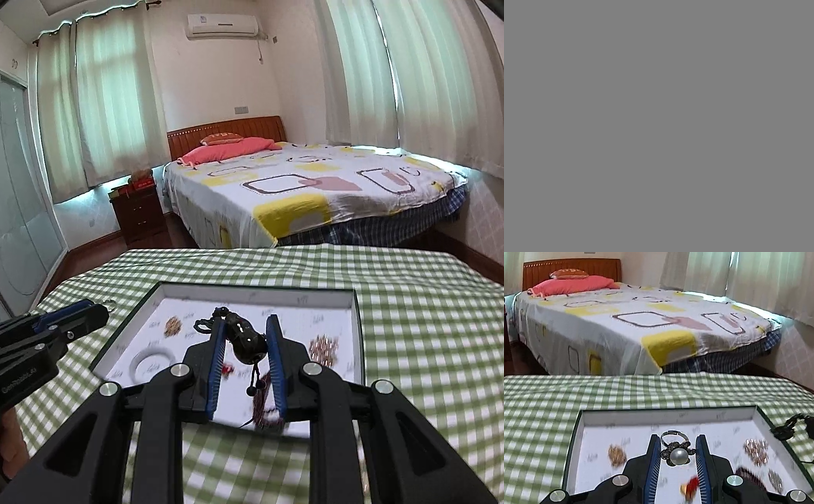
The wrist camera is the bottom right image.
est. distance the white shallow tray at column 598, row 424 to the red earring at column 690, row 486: 186 millimetres.
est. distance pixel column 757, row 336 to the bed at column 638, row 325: 840 millimetres.
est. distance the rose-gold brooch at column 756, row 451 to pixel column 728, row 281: 1777 millimetres.
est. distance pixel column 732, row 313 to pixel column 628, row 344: 985 millimetres.
